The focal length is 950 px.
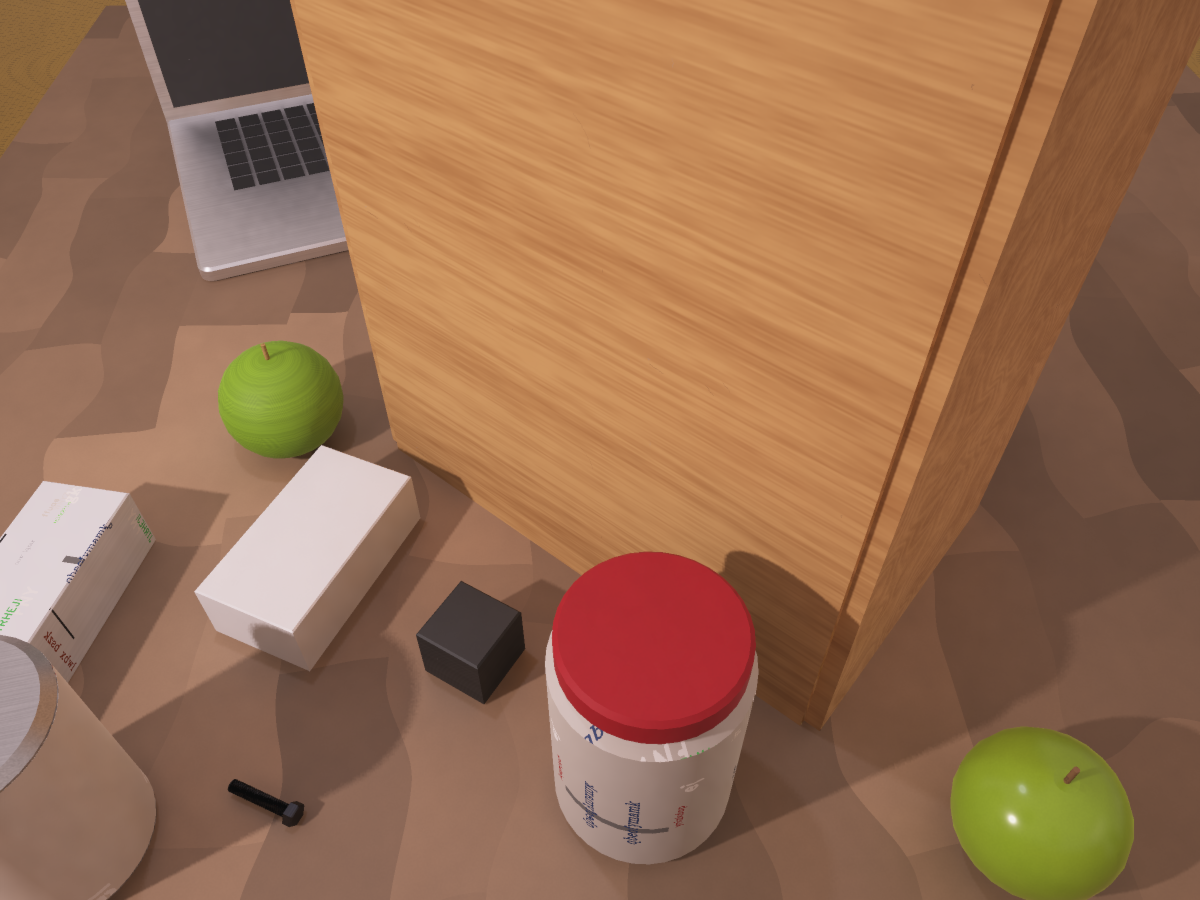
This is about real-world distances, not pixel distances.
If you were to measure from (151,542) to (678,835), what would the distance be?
0.321 meters

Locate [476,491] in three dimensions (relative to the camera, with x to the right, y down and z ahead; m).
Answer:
(-0.068, 0.023, 0.522)

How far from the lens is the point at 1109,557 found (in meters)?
0.506

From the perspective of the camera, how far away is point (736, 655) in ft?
1.067

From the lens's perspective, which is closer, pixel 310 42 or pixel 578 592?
pixel 578 592

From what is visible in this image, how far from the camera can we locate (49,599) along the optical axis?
1.442 ft

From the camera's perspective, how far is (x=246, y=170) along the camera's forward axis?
2.428 ft

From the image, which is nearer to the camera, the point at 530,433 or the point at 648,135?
the point at 648,135

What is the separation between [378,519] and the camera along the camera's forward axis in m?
0.478

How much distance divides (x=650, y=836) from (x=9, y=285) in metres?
0.587

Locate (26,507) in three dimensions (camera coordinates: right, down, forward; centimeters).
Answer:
(-28.9, 2.9, 47.6)

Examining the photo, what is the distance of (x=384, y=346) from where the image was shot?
0.492 m

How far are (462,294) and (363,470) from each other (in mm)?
134

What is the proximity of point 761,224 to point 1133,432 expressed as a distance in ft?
1.311

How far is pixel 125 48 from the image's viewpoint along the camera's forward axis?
2.986 ft

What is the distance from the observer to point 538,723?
17.40 inches

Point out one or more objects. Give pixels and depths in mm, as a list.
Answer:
- jar [648, 703]: 313 mm
- box [311, 556]: 462 mm

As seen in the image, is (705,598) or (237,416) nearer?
(705,598)
